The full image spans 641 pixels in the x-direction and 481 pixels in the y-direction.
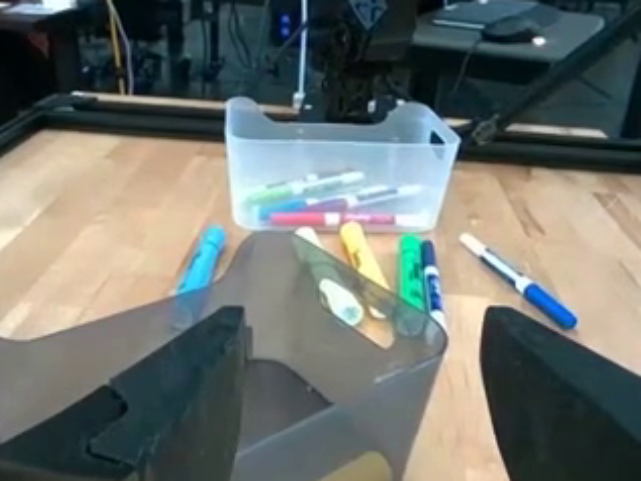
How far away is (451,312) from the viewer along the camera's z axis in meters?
0.46

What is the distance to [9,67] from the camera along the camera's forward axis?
2128mm

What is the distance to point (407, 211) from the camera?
1.832 ft

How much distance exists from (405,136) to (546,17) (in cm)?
76.9

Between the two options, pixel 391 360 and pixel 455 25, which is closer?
pixel 391 360

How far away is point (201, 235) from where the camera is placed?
21.10 inches

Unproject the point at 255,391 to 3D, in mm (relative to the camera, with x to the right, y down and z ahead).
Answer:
(-36, 84, 367)

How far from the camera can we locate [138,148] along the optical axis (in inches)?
27.63

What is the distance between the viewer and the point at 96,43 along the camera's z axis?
2.35 metres

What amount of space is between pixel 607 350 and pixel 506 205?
22.8 centimetres

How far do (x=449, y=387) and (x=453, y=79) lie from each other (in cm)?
77.1

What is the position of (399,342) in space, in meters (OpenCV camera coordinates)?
(0.036, 0.047, 0.309)

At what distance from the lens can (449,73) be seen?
3.459 ft

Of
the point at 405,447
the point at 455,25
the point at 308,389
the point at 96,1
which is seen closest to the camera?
the point at 405,447

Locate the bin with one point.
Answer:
(247, 399)

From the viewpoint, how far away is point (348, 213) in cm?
55.5

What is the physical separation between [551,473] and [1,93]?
2.45 metres

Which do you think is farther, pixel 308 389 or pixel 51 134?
pixel 51 134
